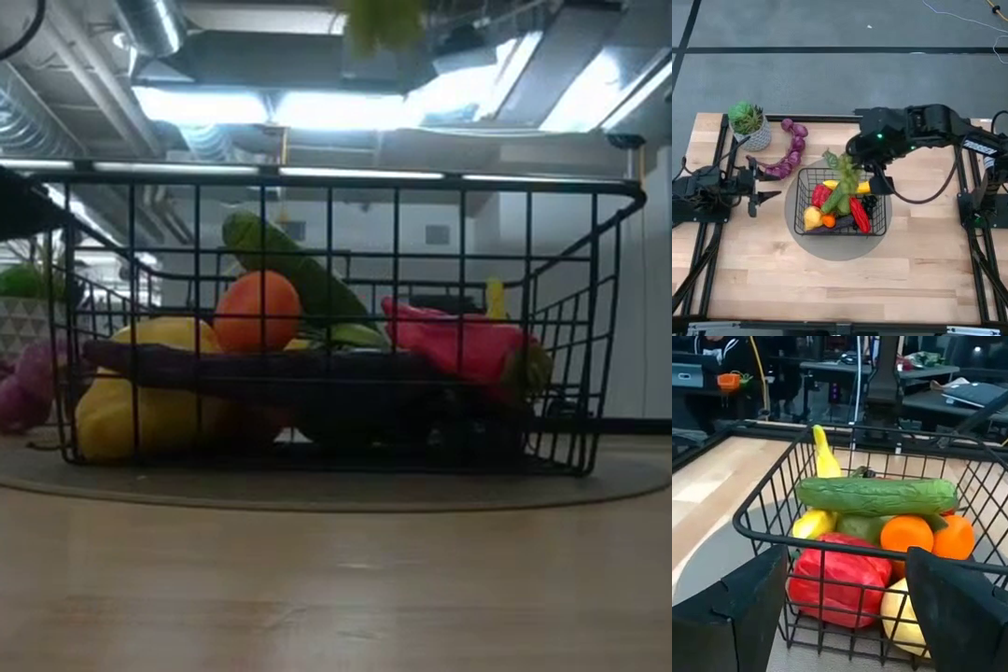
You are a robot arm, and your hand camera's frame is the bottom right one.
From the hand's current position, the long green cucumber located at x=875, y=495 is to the right.
